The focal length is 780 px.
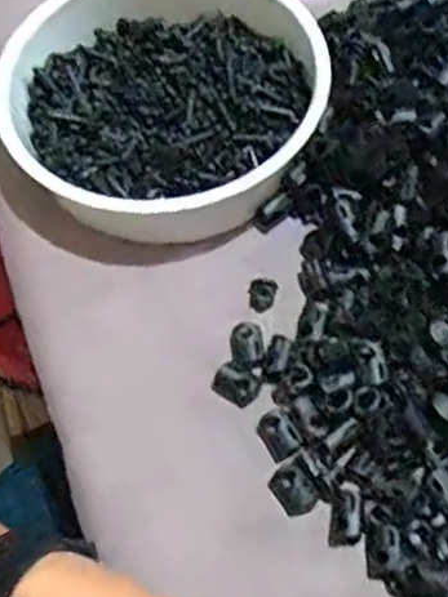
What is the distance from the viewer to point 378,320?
1.139ft

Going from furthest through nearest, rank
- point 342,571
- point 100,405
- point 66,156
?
point 66,156, point 100,405, point 342,571

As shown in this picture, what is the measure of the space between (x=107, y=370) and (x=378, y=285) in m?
0.13

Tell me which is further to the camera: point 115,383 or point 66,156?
point 66,156

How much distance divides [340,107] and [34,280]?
173 millimetres

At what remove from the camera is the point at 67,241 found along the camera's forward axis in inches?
15.51

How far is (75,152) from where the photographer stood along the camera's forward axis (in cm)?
40.0

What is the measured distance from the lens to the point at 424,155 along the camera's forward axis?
36.0 centimetres

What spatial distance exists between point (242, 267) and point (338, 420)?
0.302ft

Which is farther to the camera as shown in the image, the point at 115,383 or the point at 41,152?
the point at 41,152

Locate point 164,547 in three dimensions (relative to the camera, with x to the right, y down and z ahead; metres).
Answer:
(-0.023, 0.100, 0.322)

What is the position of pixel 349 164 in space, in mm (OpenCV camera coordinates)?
(61, -66, 376)

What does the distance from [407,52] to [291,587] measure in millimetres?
266

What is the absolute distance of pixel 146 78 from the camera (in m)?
0.41

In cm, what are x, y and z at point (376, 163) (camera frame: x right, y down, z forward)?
(7.3, -6.5, 37.0)

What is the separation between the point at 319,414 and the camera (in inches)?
13.25

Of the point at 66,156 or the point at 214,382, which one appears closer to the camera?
the point at 214,382

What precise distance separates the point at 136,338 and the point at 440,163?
0.537ft

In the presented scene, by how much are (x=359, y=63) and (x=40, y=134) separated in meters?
0.17

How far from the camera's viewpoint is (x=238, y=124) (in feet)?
1.30

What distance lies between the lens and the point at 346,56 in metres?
0.40

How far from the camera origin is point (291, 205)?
15.21 inches

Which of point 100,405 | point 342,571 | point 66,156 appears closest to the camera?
point 342,571
